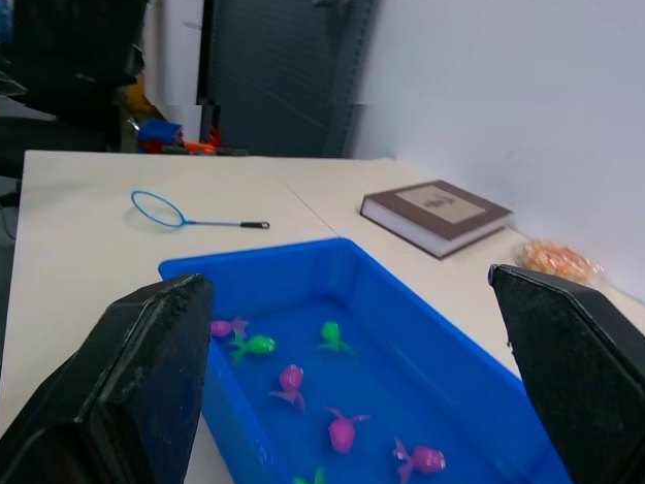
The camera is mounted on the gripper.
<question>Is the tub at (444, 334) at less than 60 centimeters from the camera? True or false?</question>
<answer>true</answer>
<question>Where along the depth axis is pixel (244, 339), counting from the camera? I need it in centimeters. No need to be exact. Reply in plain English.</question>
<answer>Pixel (244, 339) is at a depth of 34 centimeters.</answer>
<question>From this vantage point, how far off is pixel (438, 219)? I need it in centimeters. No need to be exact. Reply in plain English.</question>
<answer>The distance from the camera to pixel (438, 219) is 65 centimeters.</answer>
